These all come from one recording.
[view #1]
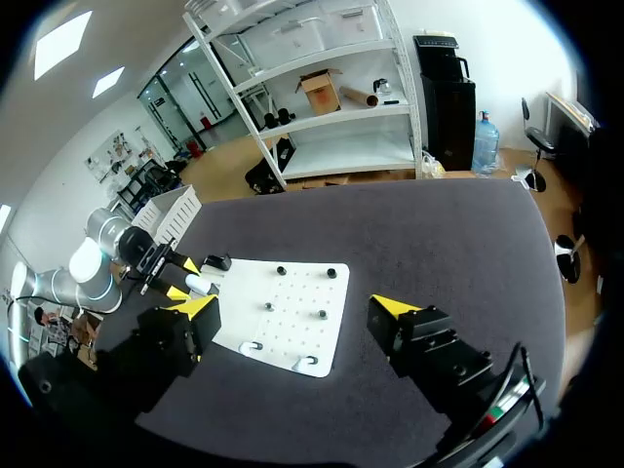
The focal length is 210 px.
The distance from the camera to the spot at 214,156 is 3490 millimeters.
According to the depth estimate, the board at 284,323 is 260 millimeters from the camera.
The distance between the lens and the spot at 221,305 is 315 millimeters.
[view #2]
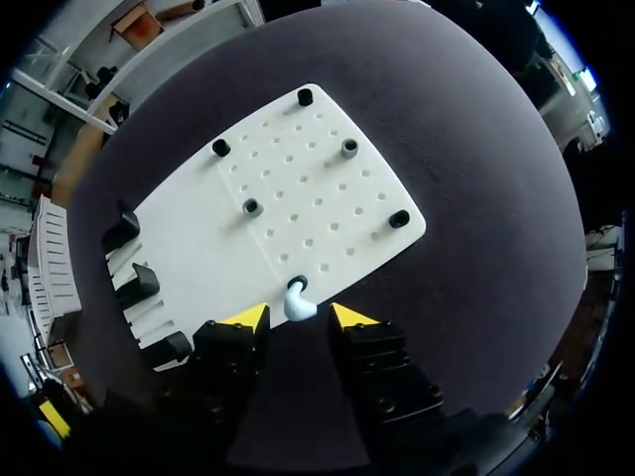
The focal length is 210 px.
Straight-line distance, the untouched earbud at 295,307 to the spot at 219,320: 79 millimeters.
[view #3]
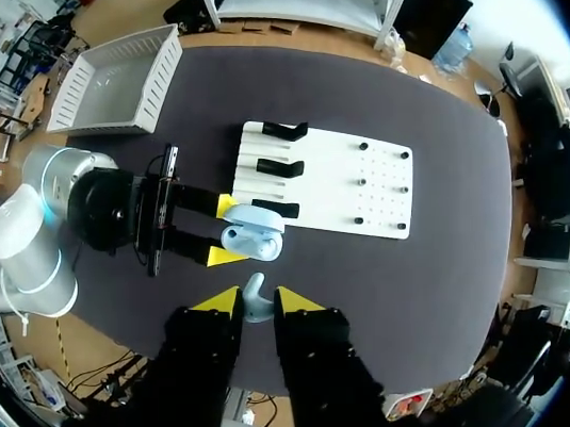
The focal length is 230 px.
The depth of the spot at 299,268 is 344 millimeters.
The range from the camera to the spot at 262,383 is 333 millimeters.
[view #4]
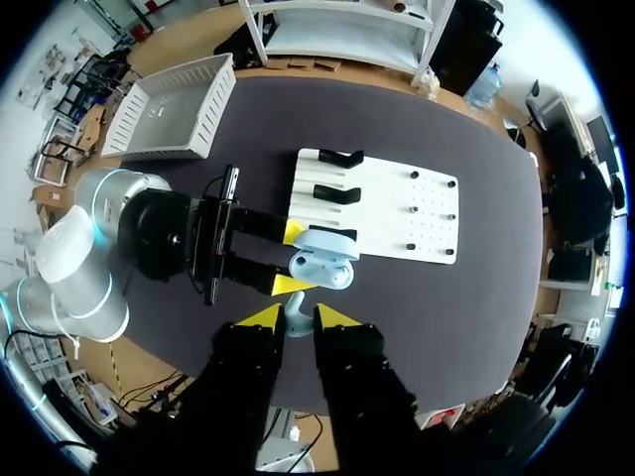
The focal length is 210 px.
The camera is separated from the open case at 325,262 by 155 millimeters.
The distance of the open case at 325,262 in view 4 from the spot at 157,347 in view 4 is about 459 millimeters.
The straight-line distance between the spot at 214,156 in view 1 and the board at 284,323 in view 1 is 3881 millimeters.
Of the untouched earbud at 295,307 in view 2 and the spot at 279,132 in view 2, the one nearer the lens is the untouched earbud at 295,307 in view 2.
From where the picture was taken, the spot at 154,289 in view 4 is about 339 millimeters away.
